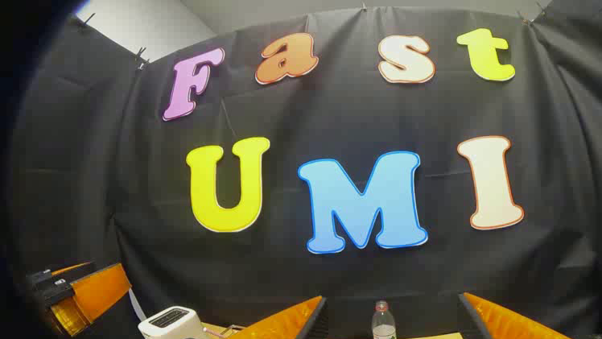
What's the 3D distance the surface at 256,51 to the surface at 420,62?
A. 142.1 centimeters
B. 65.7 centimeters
B.
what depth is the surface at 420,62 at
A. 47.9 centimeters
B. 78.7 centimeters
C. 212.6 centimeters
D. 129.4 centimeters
B.
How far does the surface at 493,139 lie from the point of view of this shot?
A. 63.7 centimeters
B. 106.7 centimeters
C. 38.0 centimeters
A.
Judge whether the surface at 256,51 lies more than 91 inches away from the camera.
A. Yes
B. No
B.
